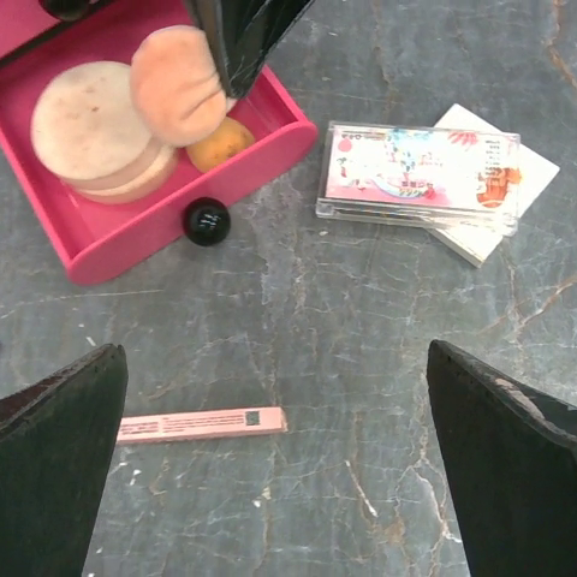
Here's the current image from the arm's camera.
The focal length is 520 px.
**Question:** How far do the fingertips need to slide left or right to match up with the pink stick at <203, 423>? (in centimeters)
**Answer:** left: 4.2 cm

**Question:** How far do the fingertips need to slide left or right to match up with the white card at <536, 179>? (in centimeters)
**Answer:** right: 15.8 cm

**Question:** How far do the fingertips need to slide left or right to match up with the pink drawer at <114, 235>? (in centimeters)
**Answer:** left: 9.4 cm

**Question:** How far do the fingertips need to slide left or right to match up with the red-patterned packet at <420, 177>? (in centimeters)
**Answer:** right: 8.5 cm

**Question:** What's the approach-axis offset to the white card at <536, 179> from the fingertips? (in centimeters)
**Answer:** 17.1 cm

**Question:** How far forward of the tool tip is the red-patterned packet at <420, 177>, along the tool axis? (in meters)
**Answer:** 0.167 m

